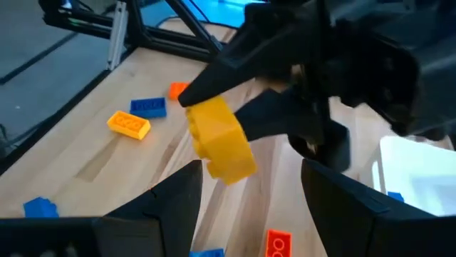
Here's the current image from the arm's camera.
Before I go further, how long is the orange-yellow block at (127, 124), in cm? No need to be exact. 7
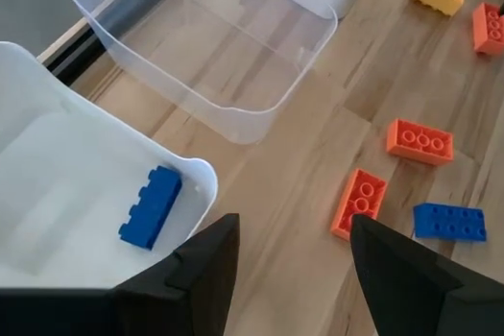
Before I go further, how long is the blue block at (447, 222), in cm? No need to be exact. 7
